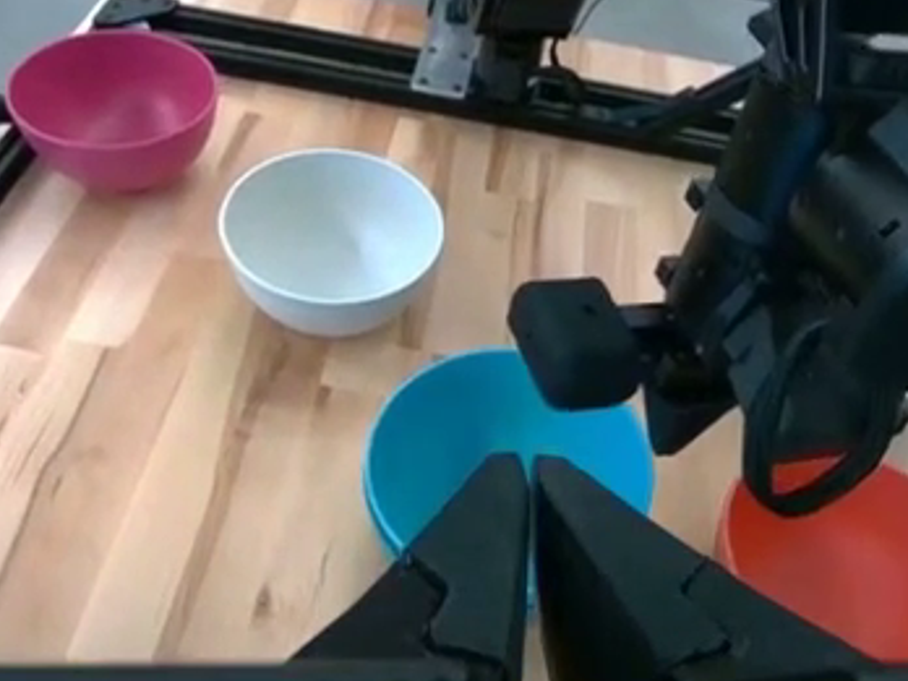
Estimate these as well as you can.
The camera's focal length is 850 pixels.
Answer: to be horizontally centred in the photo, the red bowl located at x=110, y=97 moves right.
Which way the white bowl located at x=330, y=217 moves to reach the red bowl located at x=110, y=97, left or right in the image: left.
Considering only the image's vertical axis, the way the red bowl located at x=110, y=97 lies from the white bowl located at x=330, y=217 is up.
